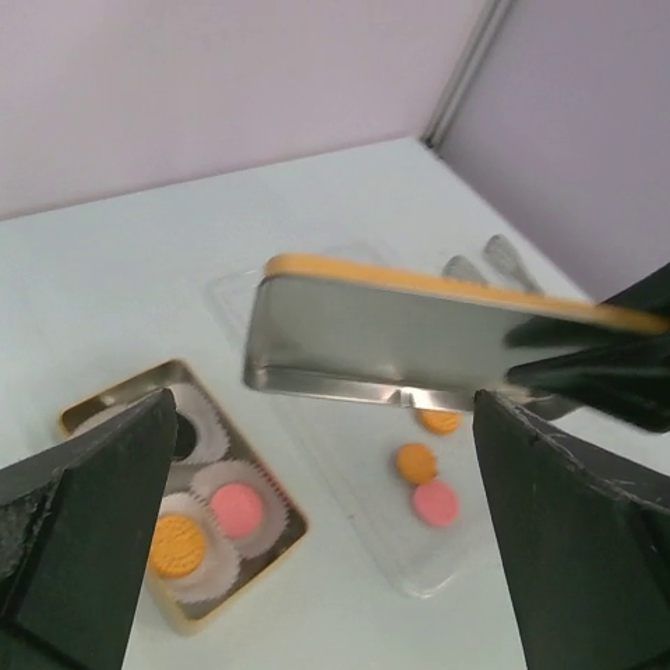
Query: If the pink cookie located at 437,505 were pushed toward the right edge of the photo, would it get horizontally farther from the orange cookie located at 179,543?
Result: yes
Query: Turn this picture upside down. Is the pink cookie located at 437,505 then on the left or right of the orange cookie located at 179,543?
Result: left
